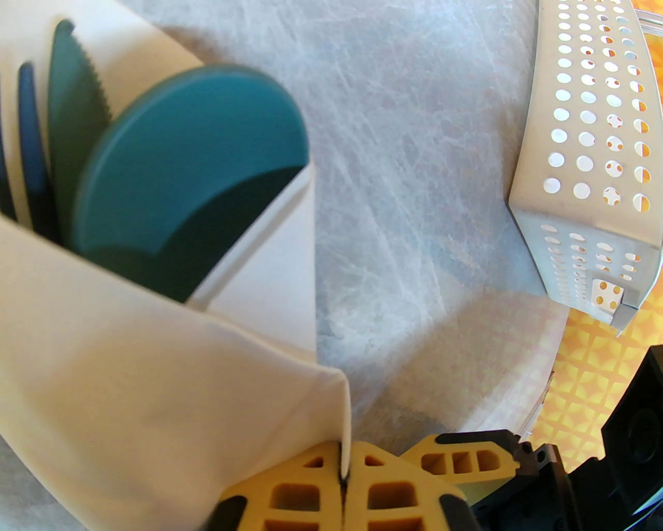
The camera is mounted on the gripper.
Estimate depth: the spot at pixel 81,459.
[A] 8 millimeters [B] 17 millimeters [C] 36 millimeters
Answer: [C] 36 millimeters
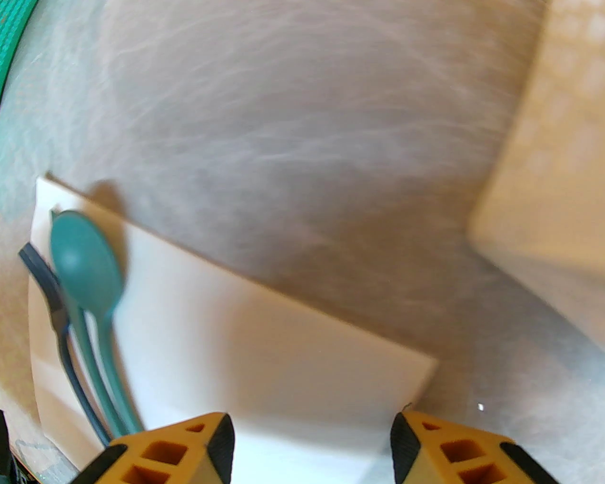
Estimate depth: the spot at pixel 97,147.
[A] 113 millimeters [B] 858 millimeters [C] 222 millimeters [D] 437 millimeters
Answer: [A] 113 millimeters
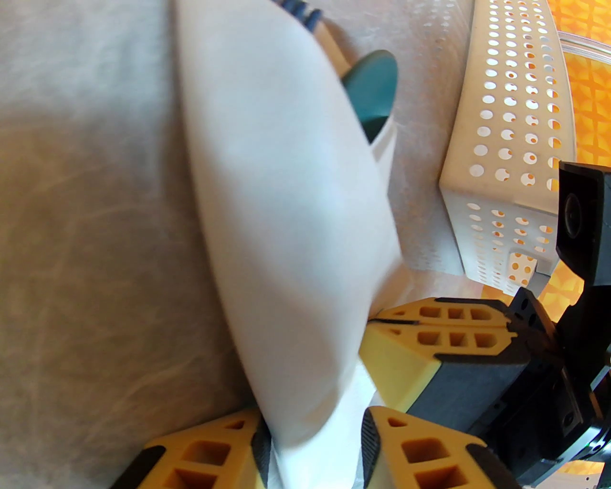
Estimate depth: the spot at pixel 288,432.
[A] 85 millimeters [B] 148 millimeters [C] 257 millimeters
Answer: [A] 85 millimeters
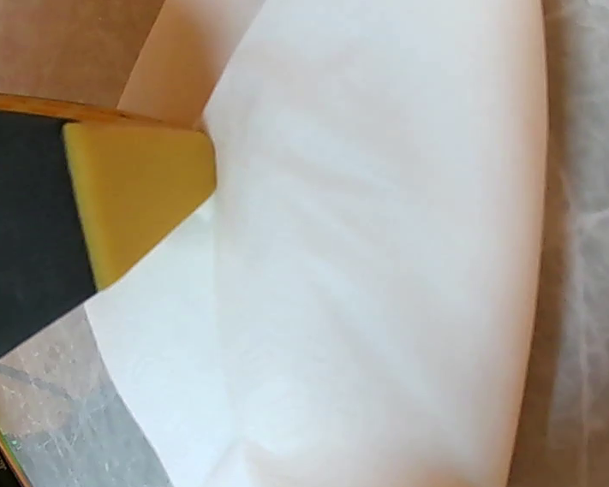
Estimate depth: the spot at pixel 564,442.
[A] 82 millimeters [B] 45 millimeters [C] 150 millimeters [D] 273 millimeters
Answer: [A] 82 millimeters
